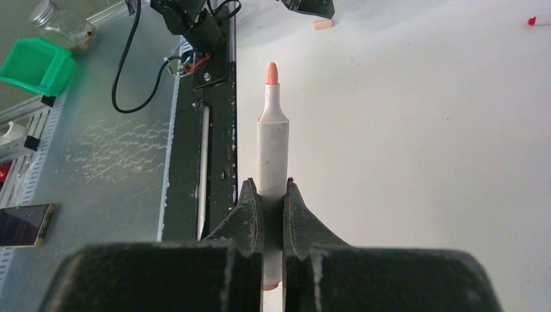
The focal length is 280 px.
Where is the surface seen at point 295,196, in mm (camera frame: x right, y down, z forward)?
(8, 17, 119)

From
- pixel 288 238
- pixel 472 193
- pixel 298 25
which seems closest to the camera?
pixel 288 238

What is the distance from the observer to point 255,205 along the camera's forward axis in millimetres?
108

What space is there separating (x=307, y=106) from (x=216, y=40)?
231 mm

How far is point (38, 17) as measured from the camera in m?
0.656

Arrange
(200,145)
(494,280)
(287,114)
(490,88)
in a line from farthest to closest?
(200,145)
(287,114)
(490,88)
(494,280)

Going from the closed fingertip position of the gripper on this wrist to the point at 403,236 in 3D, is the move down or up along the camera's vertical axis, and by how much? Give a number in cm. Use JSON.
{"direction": "down", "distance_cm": 6.8}

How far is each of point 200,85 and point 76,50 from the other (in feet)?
1.557

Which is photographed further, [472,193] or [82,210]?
[82,210]

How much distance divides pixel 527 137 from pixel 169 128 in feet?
1.621

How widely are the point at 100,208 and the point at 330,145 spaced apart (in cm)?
40.0

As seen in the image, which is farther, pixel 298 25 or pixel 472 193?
pixel 298 25

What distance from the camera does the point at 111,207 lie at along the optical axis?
1.529 ft

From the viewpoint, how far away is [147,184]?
0.456 m

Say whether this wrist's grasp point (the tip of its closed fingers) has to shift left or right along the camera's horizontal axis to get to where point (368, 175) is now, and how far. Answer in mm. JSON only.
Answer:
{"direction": "right", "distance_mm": 109}

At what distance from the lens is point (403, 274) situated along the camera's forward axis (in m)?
0.033

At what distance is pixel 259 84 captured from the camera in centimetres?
45.9

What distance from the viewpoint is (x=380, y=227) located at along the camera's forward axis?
12.04 inches

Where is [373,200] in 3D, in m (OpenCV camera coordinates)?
(0.110, 0.051, 0.319)

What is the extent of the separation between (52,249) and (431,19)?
70.5cm

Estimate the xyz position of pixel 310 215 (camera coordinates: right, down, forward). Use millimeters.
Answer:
(11, 21, 99)

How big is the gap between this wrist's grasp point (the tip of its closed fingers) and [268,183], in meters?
0.035

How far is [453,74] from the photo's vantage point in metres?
0.344

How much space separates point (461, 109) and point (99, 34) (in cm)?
86.1

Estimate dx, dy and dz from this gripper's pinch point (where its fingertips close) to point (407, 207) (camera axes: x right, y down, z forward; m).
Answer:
(0.142, 0.039, 0.154)

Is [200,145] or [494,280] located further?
[200,145]

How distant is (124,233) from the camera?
433mm
